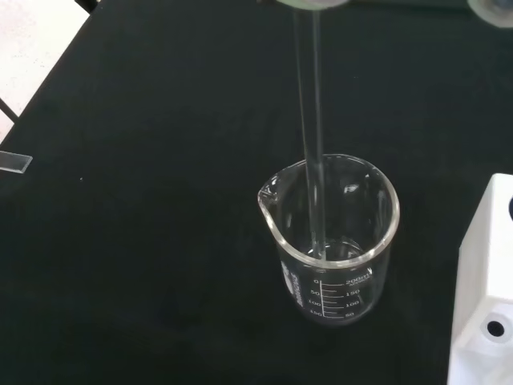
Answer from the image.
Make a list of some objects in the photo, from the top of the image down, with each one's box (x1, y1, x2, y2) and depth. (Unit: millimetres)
- white plastic device: [0, 0, 88, 142]; 1837 mm
- clear glass beaker: [258, 155, 400, 326]; 285 mm
- white plastic device: [447, 174, 513, 385]; 291 mm

